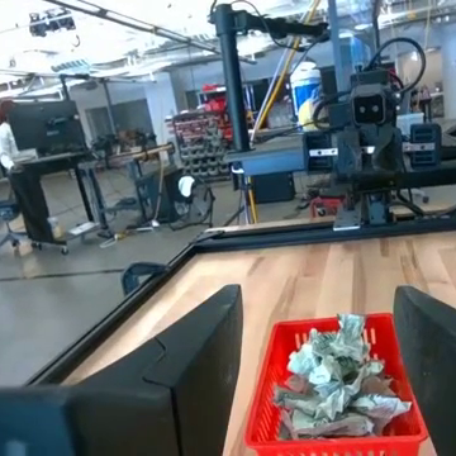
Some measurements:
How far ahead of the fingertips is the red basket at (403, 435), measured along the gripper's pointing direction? 109 millimeters
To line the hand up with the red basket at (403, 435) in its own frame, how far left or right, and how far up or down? Right: 69 millimeters / down: 160 millimeters
